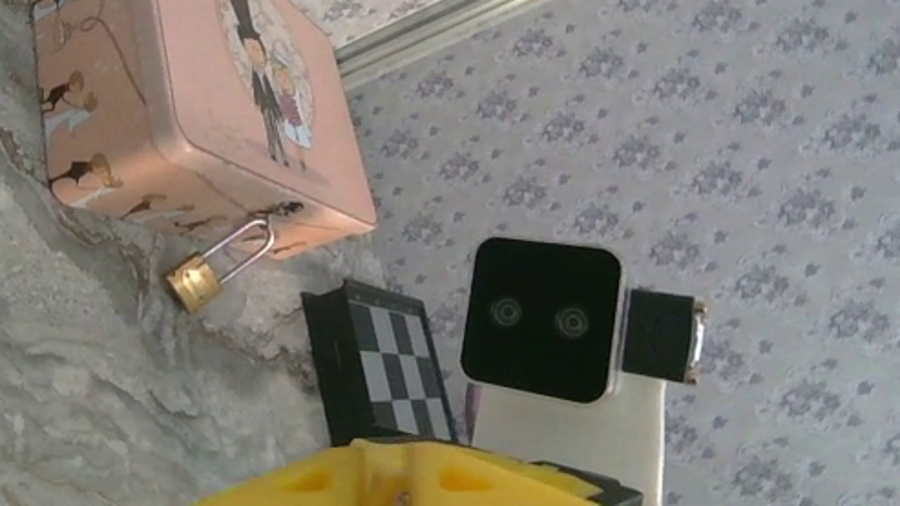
1. Which direction in the camera image, left or right, would you advise sending the gripper so it ends up nearer the brass padlock?
left
2. To drop the pink tin near <198, 114> out of the shot soonest, which way should the camera pan, left or right?
right
3. Should the gripper head left in the camera's view if it wants to get sideways closer to the brass padlock?
yes
